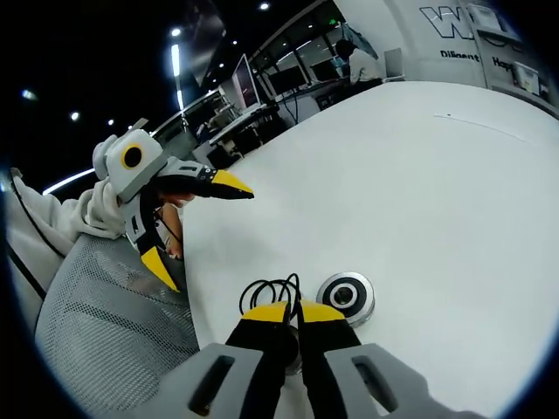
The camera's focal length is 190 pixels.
**Please give distance of the spot at pixel <212, 163> from the spot at pixel <396, 242>. Use centimeters. Number only.**
364.6

**Kindly provide the distance between the spot at pixel <350, 154> and the spot at pixel <370, 329>. Use centimeters. Number only.**
26.6

**ok so the spot at pixel <348, 240> and the spot at pixel <212, 163>, which one is further away from the camera in this shot**
spot at pixel <212, 163>

**Need to know how much deeper the spot at pixel <152, 131> is than the spot at pixel <350, 154>. Use centimeters. Number only.**
309.3

